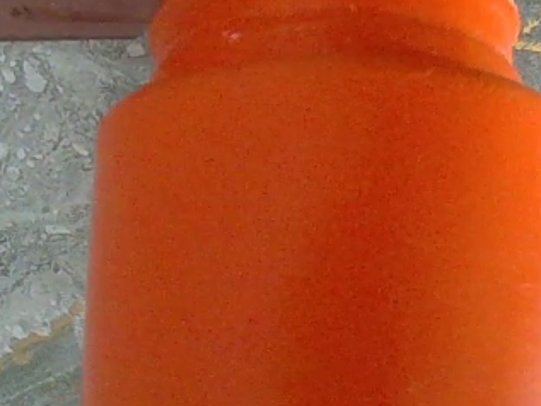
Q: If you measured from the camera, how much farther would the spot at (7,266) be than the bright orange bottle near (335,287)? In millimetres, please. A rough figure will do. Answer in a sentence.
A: The spot at (7,266) sits deeper in the scene than the bright orange bottle near (335,287), by 76 mm.
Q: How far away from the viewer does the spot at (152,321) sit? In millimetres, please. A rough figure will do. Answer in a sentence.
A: The spot at (152,321) appears at a camera distance of 61 mm.
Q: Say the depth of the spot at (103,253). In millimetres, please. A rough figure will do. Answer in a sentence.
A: From where the picture was taken, the spot at (103,253) is about 68 mm away.
